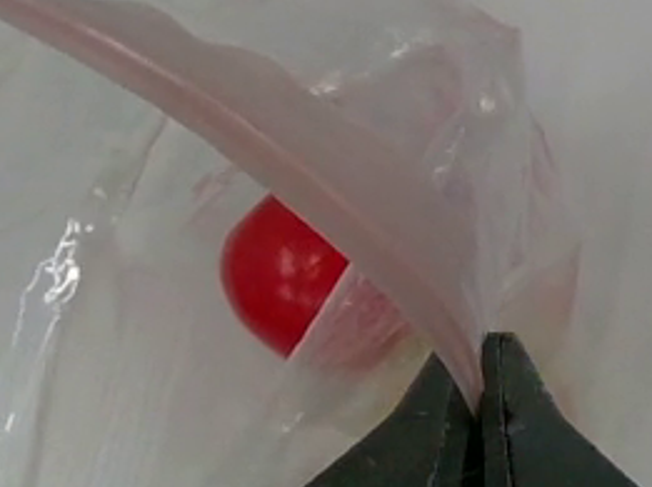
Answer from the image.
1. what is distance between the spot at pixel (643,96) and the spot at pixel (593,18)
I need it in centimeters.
4.1 cm
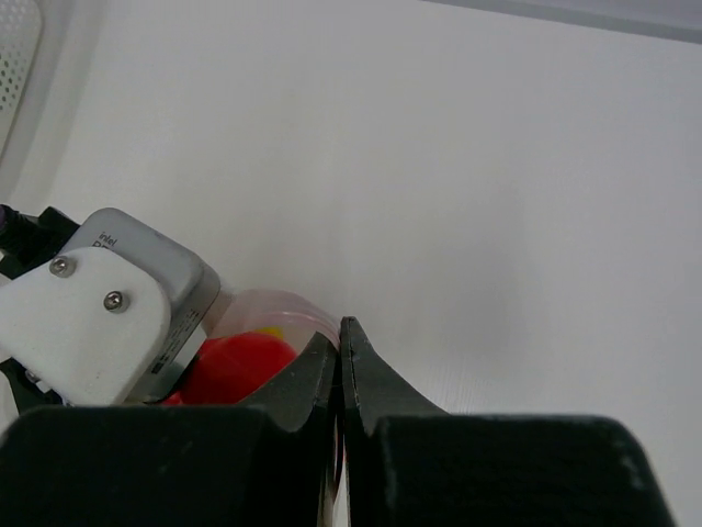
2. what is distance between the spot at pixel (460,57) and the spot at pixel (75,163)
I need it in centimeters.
44.5 cm
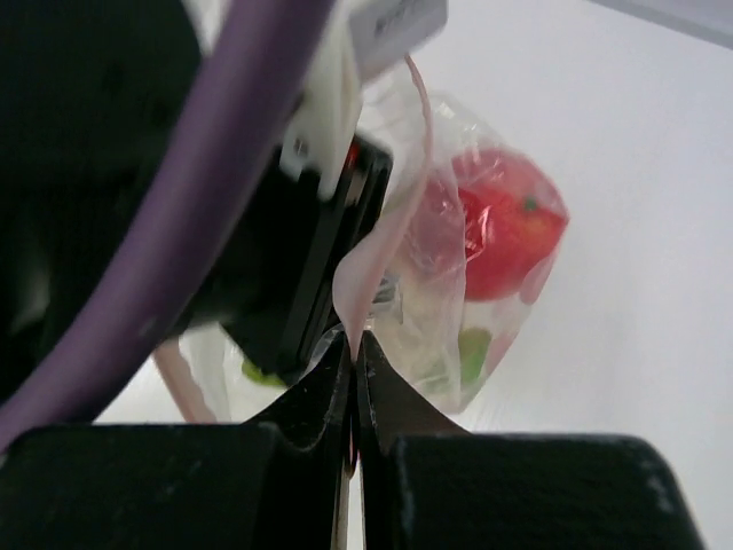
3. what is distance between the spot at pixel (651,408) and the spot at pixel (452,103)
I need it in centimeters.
33.4 cm
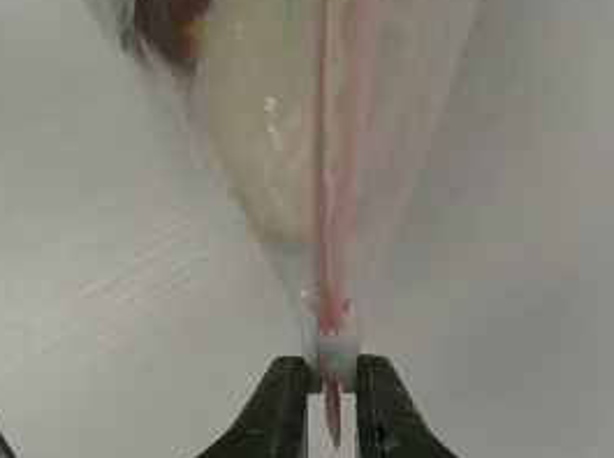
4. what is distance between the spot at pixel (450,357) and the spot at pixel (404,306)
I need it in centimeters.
3.0 cm
